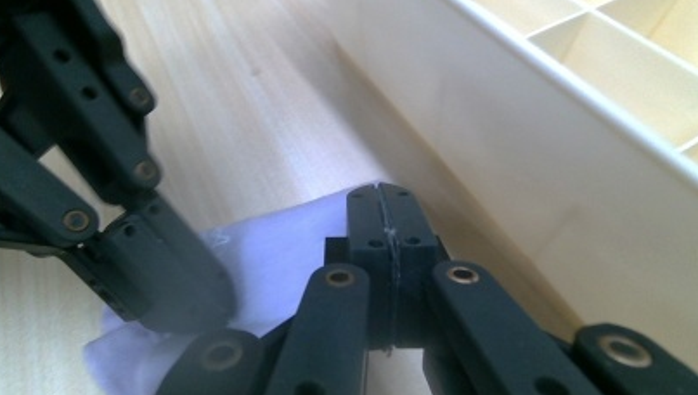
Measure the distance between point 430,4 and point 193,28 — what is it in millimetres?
178

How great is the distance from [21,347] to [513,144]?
0.183 metres

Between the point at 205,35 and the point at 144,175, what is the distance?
0.527 ft

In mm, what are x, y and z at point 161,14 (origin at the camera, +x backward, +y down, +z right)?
(-243, -120, -123)

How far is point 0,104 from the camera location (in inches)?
3.99

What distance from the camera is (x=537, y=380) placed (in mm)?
46

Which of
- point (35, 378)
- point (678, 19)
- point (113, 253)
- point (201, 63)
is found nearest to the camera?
point (113, 253)

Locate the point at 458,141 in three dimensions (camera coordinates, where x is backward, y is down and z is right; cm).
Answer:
(-13.9, -2.1, 4.0)

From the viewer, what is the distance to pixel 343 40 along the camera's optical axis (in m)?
0.197

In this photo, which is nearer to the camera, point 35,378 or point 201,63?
point 35,378

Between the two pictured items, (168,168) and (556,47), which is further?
(168,168)

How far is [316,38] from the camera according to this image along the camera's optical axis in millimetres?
217

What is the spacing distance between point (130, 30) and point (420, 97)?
200 mm

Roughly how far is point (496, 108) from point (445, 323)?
0.071 metres

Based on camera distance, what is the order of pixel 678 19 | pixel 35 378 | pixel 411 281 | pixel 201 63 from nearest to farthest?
pixel 411 281 → pixel 35 378 → pixel 678 19 → pixel 201 63

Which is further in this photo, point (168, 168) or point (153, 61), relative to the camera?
point (153, 61)

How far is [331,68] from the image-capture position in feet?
0.668

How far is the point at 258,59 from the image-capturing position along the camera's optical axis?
21.2 cm

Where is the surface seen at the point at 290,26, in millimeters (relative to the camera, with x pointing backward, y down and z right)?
(-225, -103, -36)

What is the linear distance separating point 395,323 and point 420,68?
0.097 m

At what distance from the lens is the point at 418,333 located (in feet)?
0.245

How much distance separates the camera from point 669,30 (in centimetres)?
17.1

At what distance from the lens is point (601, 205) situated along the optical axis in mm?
89
